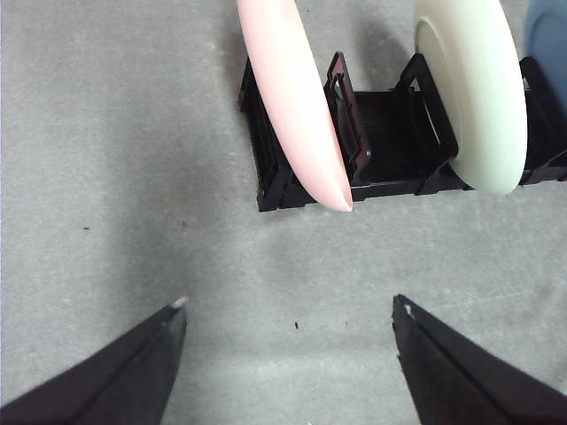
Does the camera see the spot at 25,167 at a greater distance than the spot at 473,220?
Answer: no
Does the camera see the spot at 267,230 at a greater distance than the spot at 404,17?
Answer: no
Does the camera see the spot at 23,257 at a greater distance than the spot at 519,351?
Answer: no
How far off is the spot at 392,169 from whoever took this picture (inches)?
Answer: around 15.6 inches
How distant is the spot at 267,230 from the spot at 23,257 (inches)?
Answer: around 7.4 inches
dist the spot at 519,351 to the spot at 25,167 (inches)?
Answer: around 17.9 inches
